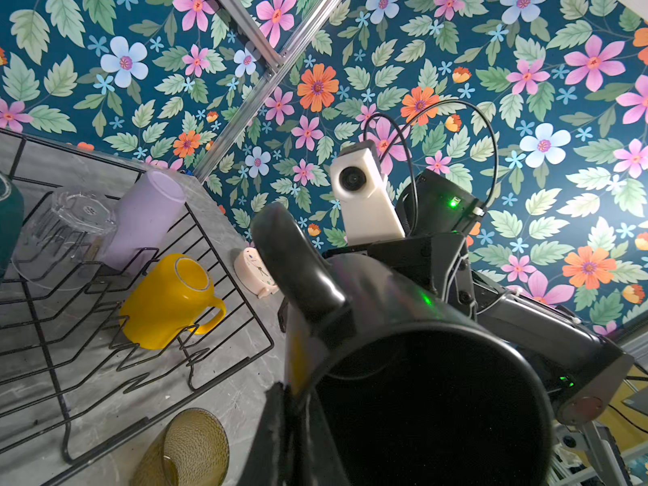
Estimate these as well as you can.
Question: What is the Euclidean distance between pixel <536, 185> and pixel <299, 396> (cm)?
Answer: about 79.0 cm

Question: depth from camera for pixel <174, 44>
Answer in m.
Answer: about 0.531 m

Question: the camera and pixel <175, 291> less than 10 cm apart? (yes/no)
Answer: no

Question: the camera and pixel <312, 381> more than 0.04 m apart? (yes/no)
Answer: yes

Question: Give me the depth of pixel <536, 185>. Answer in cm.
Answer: about 67.8 cm

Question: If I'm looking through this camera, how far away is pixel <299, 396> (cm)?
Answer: about 7.7 cm

